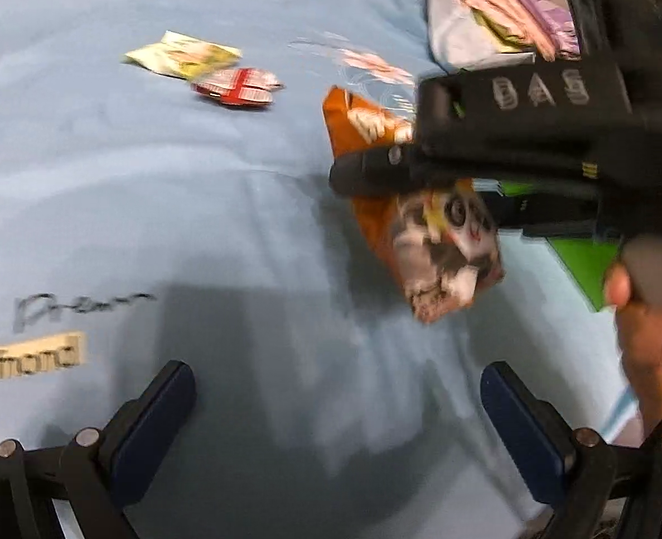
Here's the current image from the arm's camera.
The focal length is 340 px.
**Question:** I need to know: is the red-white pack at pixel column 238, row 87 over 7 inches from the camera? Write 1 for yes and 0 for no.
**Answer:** 1

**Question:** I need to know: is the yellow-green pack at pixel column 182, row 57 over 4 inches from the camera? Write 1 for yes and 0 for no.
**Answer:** 1

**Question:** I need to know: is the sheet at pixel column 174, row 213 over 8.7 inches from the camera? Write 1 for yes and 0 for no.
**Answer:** 0

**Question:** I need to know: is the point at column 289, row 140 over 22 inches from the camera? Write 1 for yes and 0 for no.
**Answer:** 0

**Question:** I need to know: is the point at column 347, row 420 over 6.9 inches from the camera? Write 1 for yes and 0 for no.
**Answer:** 0

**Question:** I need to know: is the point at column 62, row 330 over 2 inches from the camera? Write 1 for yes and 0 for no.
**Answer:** 1

